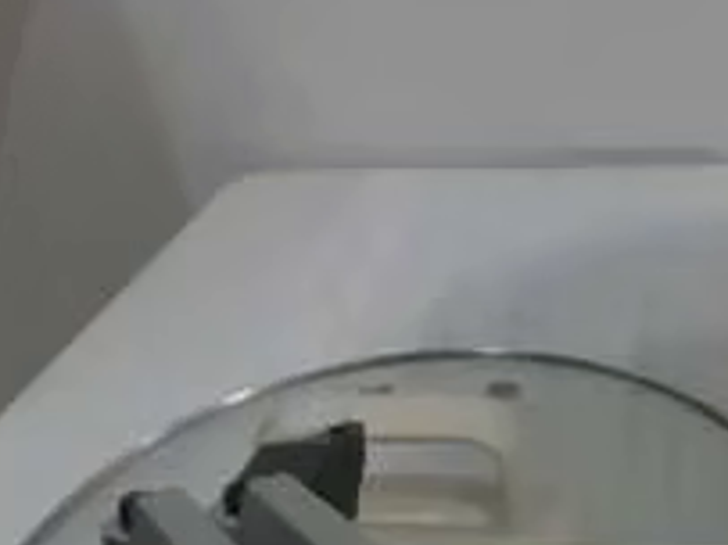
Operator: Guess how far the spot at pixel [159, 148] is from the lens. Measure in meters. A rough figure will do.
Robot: ~0.79 m.
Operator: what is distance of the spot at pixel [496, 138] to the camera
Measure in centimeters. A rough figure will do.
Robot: ~73 cm.
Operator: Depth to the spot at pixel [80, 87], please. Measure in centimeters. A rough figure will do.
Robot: ~79 cm.
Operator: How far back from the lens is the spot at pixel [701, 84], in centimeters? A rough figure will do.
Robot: ~68 cm.
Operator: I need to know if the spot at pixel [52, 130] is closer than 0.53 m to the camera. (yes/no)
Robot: No.
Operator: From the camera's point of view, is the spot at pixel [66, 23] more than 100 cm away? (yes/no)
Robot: No.
